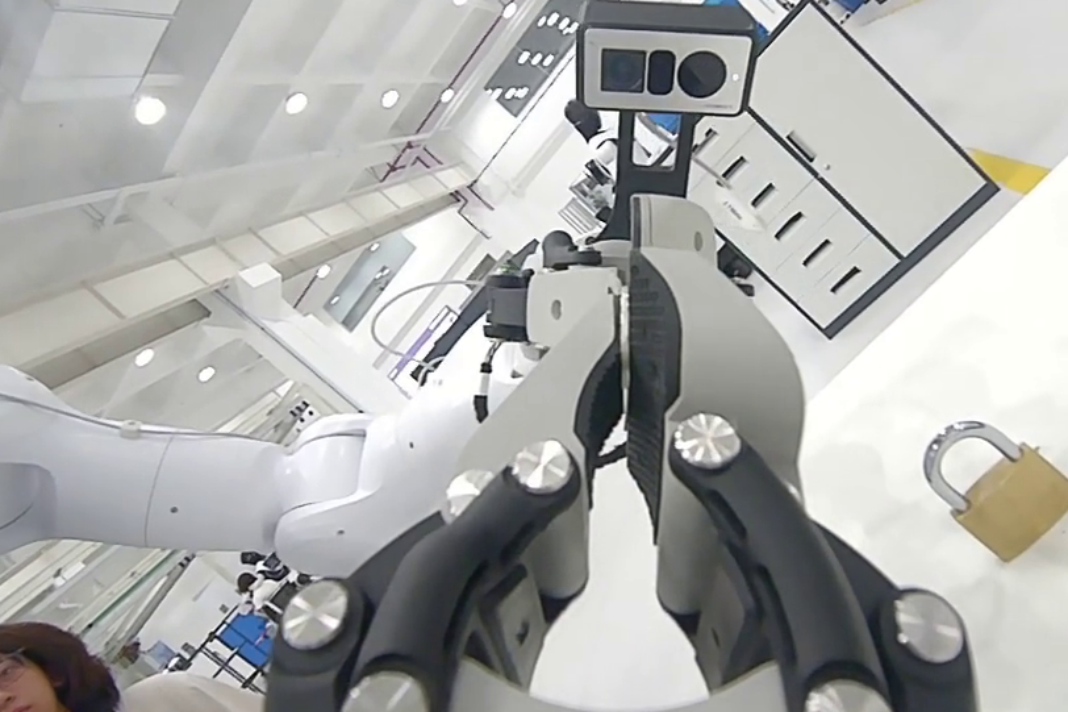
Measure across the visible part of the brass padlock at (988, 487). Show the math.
Actual span ≈ 4.5 cm
Endpoints: (958, 522), (1027, 445)
Apparent span = √((1027 - 958)² + (522 - 445)²) = 103 px
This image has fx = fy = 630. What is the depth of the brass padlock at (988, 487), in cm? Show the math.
Depth = focal length · actual span / apparent span = 630 · 4.5 / 103 = 27.5 cm
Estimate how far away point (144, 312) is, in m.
4.584
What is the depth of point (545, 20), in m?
6.280
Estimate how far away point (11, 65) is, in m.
2.968
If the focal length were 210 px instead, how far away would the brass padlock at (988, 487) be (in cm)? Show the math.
Depth = focal length · actual span / apparent span = 210 · 4.5 / 103 = 9.2 cm
